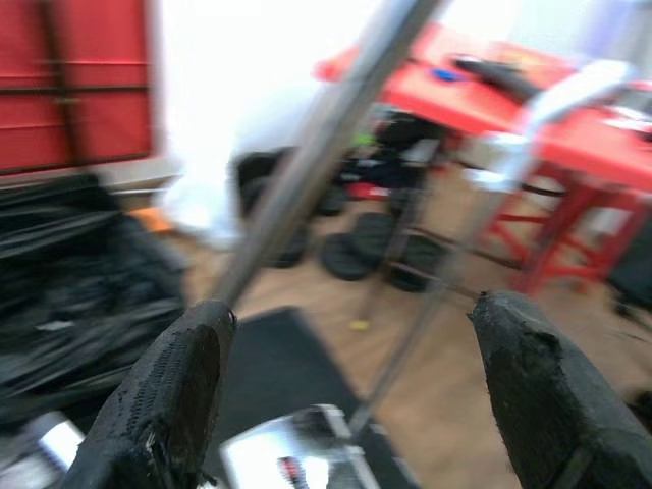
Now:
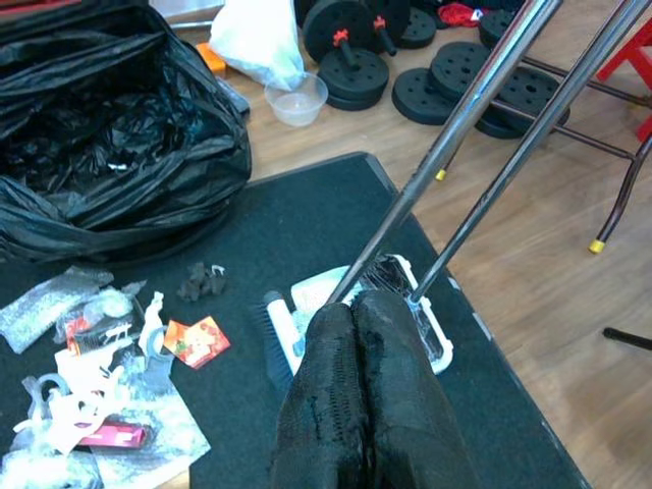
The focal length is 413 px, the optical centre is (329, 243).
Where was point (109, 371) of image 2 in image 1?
out of view
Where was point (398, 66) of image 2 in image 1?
[319, 231]
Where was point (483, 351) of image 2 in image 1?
out of view
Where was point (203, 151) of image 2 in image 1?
[148, 313]
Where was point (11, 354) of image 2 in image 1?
out of view
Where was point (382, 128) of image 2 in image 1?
[306, 284]
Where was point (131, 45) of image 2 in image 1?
[87, 221]
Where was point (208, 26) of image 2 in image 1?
[154, 194]
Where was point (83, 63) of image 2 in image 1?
[41, 236]
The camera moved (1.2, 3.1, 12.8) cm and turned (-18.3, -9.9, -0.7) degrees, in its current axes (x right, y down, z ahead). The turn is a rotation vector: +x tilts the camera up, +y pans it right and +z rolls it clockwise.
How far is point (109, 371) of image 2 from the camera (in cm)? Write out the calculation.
Same point in image 1: out of view, so can't triangulate
Depth by eye ~ 71.0 cm
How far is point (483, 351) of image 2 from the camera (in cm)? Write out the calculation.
Same point in image 1: out of view, so can't triangulate
Depth by eye ~ 81.2 cm
